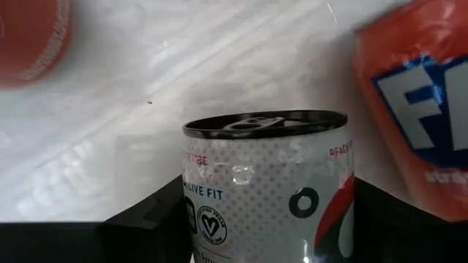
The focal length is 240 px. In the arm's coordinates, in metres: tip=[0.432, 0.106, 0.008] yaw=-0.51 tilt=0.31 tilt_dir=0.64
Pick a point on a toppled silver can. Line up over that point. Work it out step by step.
Toppled silver can: pixel (267, 182)
Going straight down, the gripper lands at: (257, 174)
Offset right in the image ≈ -0.009 m, ignoring height (the point only appears right of the landing spot because of the viewpoint)
Offset up in the image ≈ 0.010 m, ignoring height (the point only appears below the landing spot because of the viewpoint)
Image right, in the arm's axes = (cos(yaw), sin(yaw)) = (cos(-0.51), sin(-0.51)) = (0.873, -0.488)
Image up, in the arm's axes = (-sin(yaw), cos(yaw)) = (0.488, 0.873)
Move = offset right × image right + offset up × image up = -0.009 × (0.873, -0.488) + 0.010 × (0.488, 0.873) = (-0.003, 0.013) m
Target = tip + move = (0.432, 0.106) + (-0.003, 0.013) = (0.429, 0.119) m
Length of the move = √((-0.003)² + 0.013²) = 0.013 m
Lined up already (within 0.02 m)? 0.013 < 0.02, so yes
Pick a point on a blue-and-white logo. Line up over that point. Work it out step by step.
Blue-and-white logo: pixel (413, 109)
Going straight down, the gripper lands at: (257, 174)
Offset right in the image ≈ 0.045 m
Offset up in the image ≈ 0.028 m
Image right, in the arm's axes = (cos(yaw), sin(yaw)) = (cos(-0.51), sin(-0.51)) = (0.873, -0.488)
Image up, in the arm's axes = (-sin(yaw), cos(yaw)) = (0.488, 0.873)
Move = offset right × image right + offset up × image up = 0.045 × (0.873, -0.488) + 0.028 × (0.488, 0.873) = (0.053, 0.002) m
Target = tip + move = (0.432, 0.106) + (0.053, 0.002) = (0.485, 0.108) m
Length of the move = √(0.053² + 0.002²) = 0.053 m
Lined up already (within 0.02 m)? 0.053 ≥ 0.02, so no
